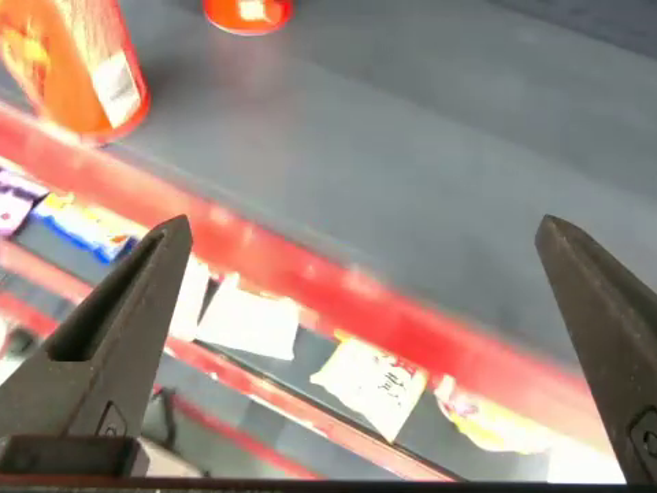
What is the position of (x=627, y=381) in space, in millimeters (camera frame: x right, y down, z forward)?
(57, 26, 86)

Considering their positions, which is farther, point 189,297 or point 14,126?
point 189,297

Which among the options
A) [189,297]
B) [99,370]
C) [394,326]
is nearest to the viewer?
[99,370]

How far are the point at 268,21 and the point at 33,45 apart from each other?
0.584 ft

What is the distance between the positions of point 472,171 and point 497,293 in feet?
0.28

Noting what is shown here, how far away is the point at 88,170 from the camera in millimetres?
277

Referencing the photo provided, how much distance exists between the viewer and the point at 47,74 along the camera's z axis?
22.6 centimetres

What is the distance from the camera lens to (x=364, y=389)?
0.61 m

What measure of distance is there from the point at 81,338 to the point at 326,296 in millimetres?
179

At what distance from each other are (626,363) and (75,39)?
0.25 m

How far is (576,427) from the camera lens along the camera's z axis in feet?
0.79

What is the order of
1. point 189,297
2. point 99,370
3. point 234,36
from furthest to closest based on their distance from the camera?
1. point 189,297
2. point 234,36
3. point 99,370

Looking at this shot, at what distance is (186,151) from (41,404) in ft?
0.74

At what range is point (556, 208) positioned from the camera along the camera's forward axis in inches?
10.98

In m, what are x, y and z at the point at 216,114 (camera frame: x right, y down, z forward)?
(-0.073, -0.086, 0.293)

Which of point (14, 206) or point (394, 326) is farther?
point (14, 206)

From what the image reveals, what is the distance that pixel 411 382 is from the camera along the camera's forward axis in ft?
2.03

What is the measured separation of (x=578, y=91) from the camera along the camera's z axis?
343 millimetres

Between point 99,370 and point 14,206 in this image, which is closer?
point 99,370

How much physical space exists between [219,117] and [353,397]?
438 millimetres

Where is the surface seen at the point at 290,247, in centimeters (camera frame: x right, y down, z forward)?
(-2.1, 0.1, 24.8)

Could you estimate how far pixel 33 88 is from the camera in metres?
0.24

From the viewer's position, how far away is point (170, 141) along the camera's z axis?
0.28 metres
